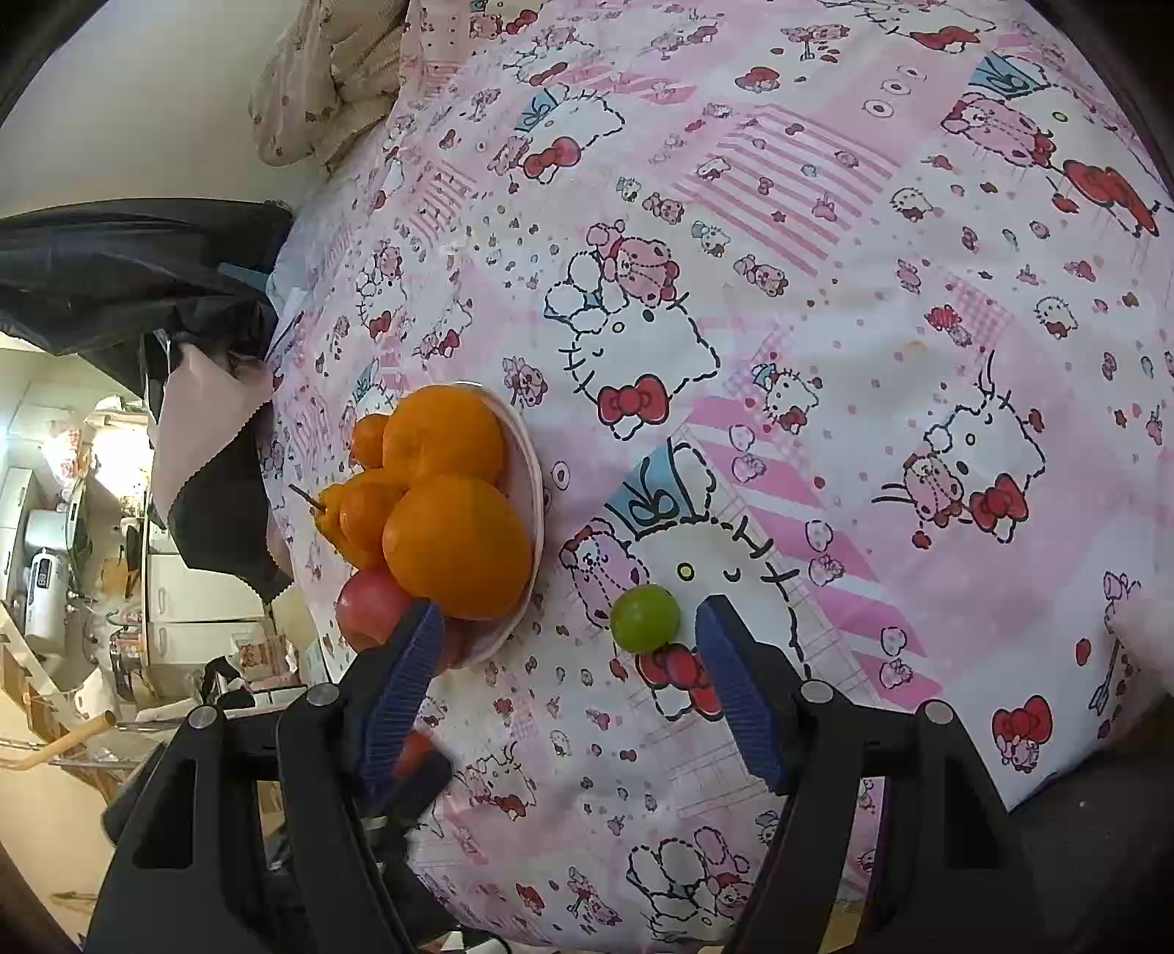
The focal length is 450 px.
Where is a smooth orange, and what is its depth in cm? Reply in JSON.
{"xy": [454, 538], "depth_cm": 21.1}
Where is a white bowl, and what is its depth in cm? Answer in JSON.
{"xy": [519, 481], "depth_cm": 27.9}
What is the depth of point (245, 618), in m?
2.09
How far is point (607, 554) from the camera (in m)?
0.24
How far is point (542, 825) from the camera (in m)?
0.24
